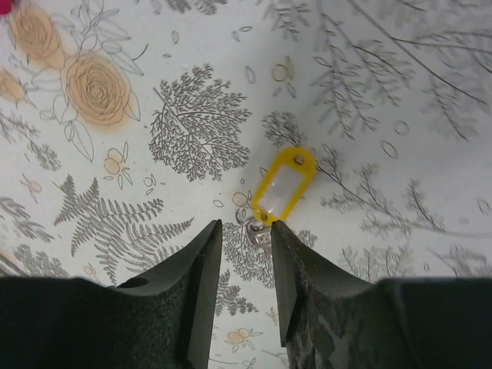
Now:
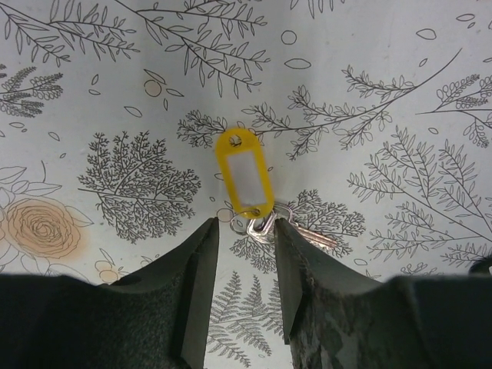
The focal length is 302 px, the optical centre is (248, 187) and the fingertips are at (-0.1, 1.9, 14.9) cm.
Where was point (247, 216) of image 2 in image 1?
[255, 214]
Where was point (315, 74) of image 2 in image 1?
[392, 167]
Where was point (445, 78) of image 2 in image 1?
[464, 242]
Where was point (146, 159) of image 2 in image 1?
[224, 114]
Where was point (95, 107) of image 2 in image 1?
[226, 46]
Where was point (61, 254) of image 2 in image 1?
[92, 120]
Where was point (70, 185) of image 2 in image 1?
[150, 80]
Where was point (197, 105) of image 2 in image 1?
[297, 112]
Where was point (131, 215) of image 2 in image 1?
[173, 141]
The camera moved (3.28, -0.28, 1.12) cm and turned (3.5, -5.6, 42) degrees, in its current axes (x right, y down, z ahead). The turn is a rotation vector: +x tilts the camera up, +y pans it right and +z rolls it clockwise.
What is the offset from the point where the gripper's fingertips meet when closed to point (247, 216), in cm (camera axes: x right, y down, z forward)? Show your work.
Match in image 1: (255, 214)
Lens distortion: small
Without the rotation = (255, 214) rotated by (-3.5, 5.6, -42) degrees = (305, 209)
Disparity in x = 305 - 247 = 58 px
Pixels from centre = 305 - 248 = 57 px
Depth = (focal length * move right - pixels from centre * move ahead) / disparity = (302 * 3.28 - 57 * 1.12) / 58 = (990.56 - 63.84) / 58 = 926.72 / 58 = 16.0 cm
Right of the camera = (x - centre x) * depth / focal length = (247 - 248) * 16.0 / 302 = -0.1 cm
Down from the camera = (y - centre y) * depth / focal length = (216 - 187) * 16.0 / 302 = 1.5 cm
From the fingertips = (right, down, depth) - fingertips = (-0.1, 1.5, 16.0) - (-0.1, 1.9, 14.9) = (0.0, -0.4, 1.1) cm
Between the fingers? maybe
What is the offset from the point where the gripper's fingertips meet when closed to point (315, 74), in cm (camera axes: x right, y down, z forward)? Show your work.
Match in image 1: (392, 167)
Lens distortion: small
Without the rotation = (392, 167) rotated by (-3.5, 5.6, -42) degrees = (379, 79)
Disparity in x = 379 - 315 = 64 px
Pixels from centre = 379 - 248 = 131 px
Depth = (focal length * move right - pixels from centre * move ahead) / disparity = (302 * 3.28 - 131 * 1.12) / 64 = (990.56 - 146.72) / 64 = 843.84 / 64 = 13.2 cm
Right of the camera = (x - centre x) * depth / focal length = (315 - 248) * 13.2 / 302 = 2.9 cm
Down from the camera = (y - centre y) * depth / focal length = (74 - 187) * 13.2 / 302 = -4.9 cm
From the fingertips = (right, down, depth) - fingertips = (2.9, -4.9, 13.2) - (-0.1, 1.9, 14.9) = (3.0, -6.8, -1.7) cm
Between the fingers? no
